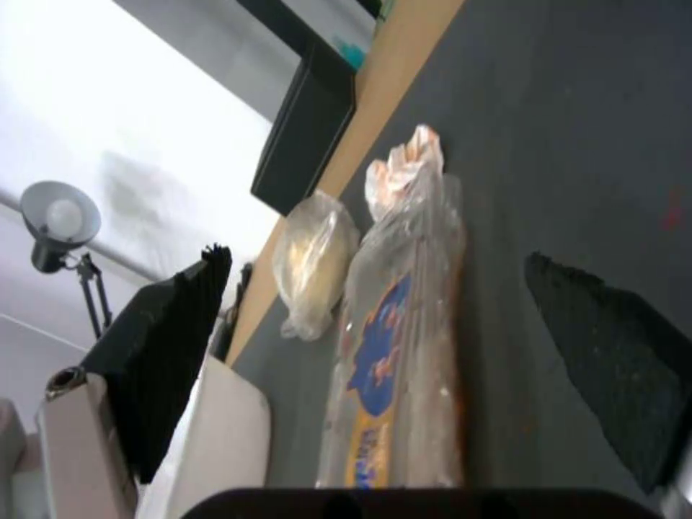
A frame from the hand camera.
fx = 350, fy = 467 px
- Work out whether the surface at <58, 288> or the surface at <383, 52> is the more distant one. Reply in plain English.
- Between the surface at <58, 288> and the surface at <383, 52>, the more distant from the lens is the surface at <58, 288>.
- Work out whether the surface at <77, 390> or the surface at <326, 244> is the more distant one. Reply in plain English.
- Between the surface at <77, 390> and the surface at <326, 244>, the more distant from the lens is the surface at <326, 244>.
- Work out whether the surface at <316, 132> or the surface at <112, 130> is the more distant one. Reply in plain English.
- Between the surface at <316, 132> and the surface at <112, 130>, the more distant from the lens is the surface at <112, 130>.
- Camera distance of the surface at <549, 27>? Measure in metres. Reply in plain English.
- The photo places the surface at <549, 27> at a depth of 0.219 metres.
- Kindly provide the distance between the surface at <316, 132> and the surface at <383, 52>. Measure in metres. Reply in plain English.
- The distance separating the surface at <316, 132> and the surface at <383, 52> is roughly 0.147 metres.
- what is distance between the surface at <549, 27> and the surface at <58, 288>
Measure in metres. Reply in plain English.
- A straight line from the surface at <549, 27> to the surface at <58, 288> would be 1.270 metres long.
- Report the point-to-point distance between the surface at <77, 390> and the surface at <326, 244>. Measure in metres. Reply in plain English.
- From the surface at <77, 390> to the surface at <326, 244> it is 0.278 metres.
